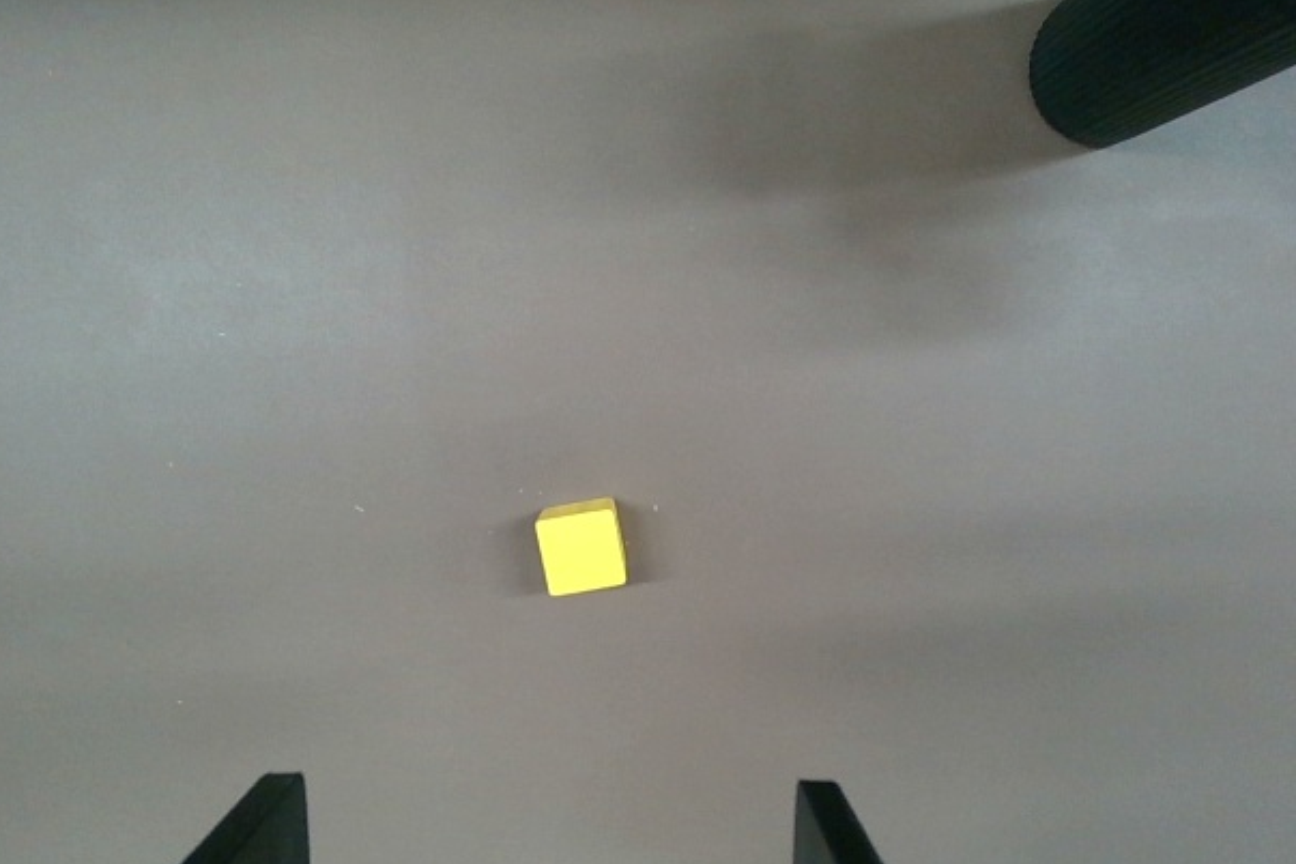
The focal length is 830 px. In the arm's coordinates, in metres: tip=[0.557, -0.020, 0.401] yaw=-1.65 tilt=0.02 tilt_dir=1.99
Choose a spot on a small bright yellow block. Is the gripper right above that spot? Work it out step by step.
Small bright yellow block: pixel (577, 536)
Going straight down, the gripper lands at: (600, 522)
Gap right in the image ≈ -0.014 m
Gap up in the image ≈ -0.008 m
Image right, in the arm's axes = (cos(yaw), sin(yaw)) = (cos(-1.65), sin(-1.65)) = (-0.079, -0.997)
Image up, in the arm's axes = (-sin(yaw), cos(yaw)) = (0.997, -0.079)
Move = gap right × image right + gap up × image up = -0.014 × (-0.079, -0.997) + (-0.008) × (0.997, -0.079) = (-0.007, 0.015) m
Target = tip + move = (0.557, -0.020) + (-0.007, 0.015) = (0.550, -0.005) m
Distance to move = √((-0.007)² + 0.015²) = 0.017 m
Lined up (within 0.02 m)? 0.017 < 0.02, so yes
